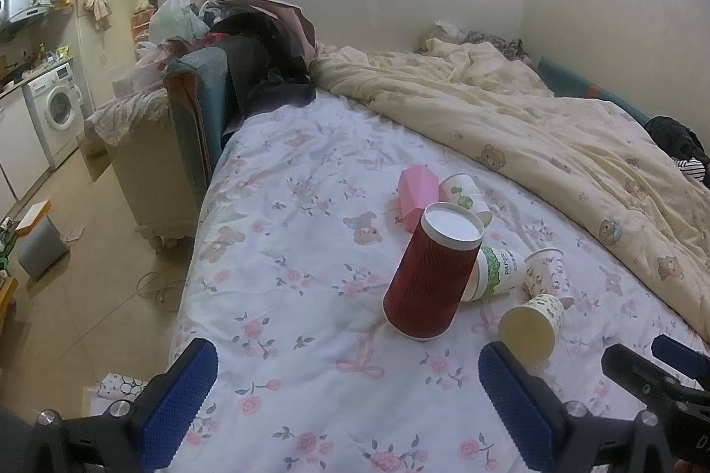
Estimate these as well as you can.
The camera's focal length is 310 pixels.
Query: Taking x as the pixel column, increasing rightward, which object would argmax over x return: the pink kitten-print cup located at (547,275) or the red paper cup located at (427,286)?
a) the pink kitten-print cup b) the red paper cup
Result: a)
Query: To carry the pink kitten-print cup located at (547,275) over to the red paper cup located at (427,286), should the arm head toward the right side of the frame?
a) no b) yes
Result: a)
